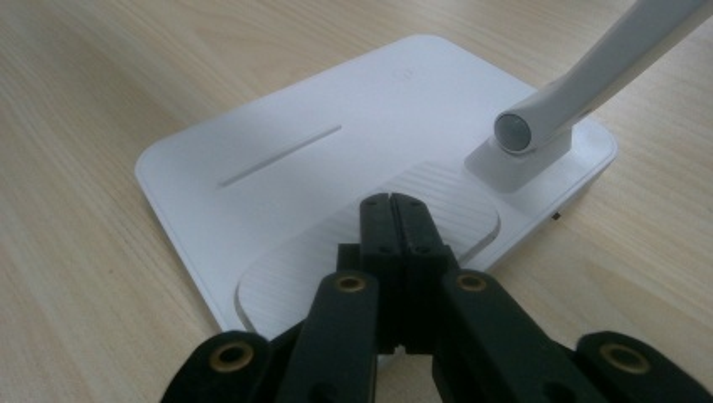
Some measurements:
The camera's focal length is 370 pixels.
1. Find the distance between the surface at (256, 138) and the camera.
0.159 meters
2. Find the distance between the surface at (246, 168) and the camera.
0.148 meters
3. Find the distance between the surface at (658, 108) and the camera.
0.199 meters
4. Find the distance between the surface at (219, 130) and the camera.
0.161 meters
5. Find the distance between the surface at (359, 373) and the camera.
0.049 meters
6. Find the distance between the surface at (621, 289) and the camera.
0.133 meters
